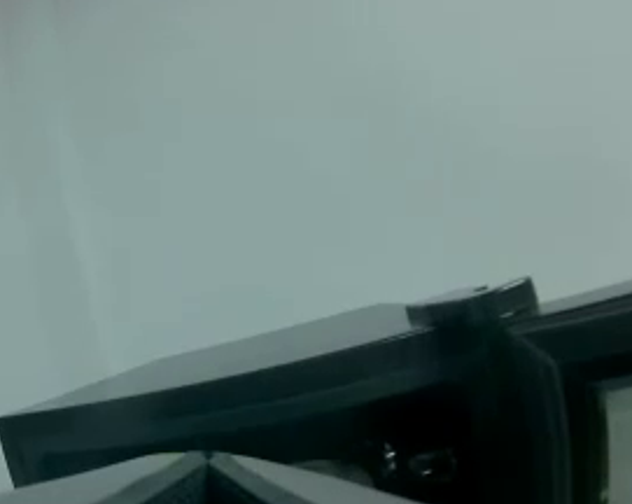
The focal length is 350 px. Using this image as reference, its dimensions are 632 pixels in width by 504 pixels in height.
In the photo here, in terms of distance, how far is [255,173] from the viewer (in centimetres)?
69.3

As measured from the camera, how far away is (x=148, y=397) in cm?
18.9

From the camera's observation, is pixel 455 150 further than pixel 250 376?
Yes

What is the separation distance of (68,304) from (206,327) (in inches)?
12.65

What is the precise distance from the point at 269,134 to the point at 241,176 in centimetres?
10.4

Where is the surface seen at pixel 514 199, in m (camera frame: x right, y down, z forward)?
(0.397, -0.106, 0.700)

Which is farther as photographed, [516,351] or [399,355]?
[399,355]

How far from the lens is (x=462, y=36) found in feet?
2.435

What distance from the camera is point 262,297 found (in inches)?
26.19

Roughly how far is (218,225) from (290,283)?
18.4 cm

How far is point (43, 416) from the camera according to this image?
18.3cm

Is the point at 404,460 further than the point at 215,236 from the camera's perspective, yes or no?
No

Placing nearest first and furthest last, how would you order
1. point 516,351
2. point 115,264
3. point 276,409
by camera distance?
1. point 516,351
2. point 276,409
3. point 115,264

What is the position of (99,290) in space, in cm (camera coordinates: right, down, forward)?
(-45.8, 7.8, 65.2)

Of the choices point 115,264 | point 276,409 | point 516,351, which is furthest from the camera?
point 115,264

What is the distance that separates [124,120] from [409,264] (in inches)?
26.89

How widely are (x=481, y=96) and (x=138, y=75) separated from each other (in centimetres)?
75.5

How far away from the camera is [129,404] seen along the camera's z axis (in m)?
0.187

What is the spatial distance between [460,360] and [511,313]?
0.163 feet

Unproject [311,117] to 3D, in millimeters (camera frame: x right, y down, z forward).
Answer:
(-3, -271, 710)

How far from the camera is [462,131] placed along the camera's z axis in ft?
2.337

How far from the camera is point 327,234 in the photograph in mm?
682

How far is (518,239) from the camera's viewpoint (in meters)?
0.692
